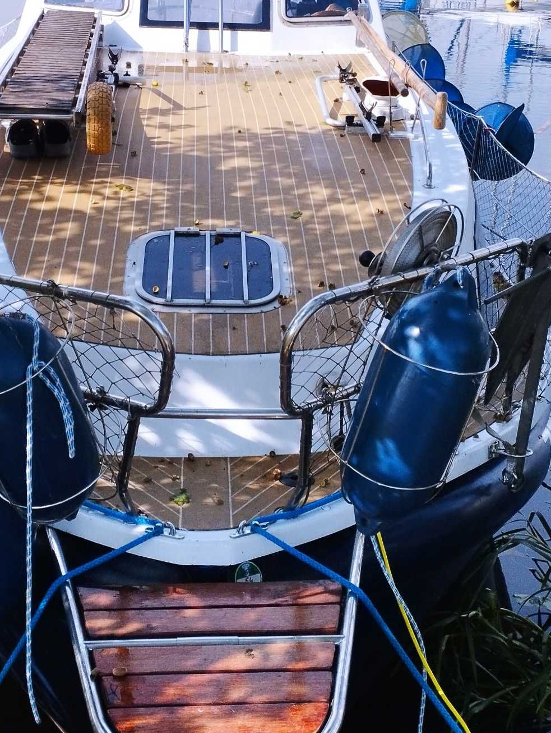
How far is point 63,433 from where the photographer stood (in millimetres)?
3818

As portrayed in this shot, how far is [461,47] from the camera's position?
72.3ft

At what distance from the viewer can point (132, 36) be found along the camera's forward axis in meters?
7.71

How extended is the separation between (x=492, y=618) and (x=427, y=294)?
90.5 inches

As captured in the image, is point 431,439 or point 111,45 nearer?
point 431,439

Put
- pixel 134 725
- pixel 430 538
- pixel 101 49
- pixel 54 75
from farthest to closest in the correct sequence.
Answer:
1. pixel 101 49
2. pixel 54 75
3. pixel 430 538
4. pixel 134 725

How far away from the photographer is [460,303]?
155 inches

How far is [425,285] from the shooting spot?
4.23m

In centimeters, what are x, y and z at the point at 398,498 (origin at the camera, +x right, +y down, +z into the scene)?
(45, 47, 404)

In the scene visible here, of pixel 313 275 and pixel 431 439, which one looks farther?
pixel 313 275

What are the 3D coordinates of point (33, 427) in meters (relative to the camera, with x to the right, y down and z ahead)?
(-0.83, 0.20, 3.75)

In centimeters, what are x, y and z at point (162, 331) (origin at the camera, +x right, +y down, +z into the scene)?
(-39, -12, 374)

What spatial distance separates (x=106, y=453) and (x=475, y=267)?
1.88m

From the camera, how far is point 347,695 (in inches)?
159

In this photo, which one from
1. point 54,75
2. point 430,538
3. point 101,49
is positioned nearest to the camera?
point 430,538

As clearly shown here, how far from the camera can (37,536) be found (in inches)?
160

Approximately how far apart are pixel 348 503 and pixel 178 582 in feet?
2.30

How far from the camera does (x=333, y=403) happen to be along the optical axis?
4126 mm

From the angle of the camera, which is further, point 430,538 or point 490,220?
point 490,220

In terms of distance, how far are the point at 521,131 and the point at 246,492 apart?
4.88 m

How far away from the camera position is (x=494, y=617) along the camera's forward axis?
561 cm

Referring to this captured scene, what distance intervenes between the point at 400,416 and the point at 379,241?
1663 millimetres

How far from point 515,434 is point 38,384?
2285 mm
